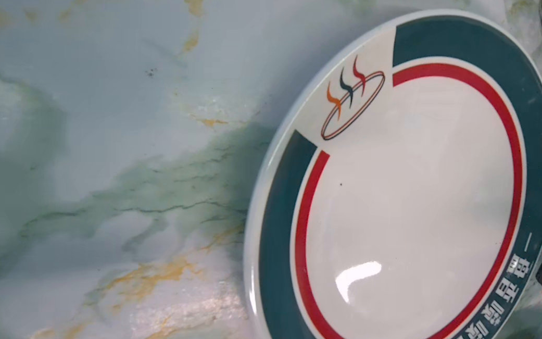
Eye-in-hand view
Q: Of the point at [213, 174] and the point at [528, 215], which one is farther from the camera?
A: The point at [528, 215]
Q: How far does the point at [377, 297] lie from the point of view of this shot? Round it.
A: 17 cm
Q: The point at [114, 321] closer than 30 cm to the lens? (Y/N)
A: Y
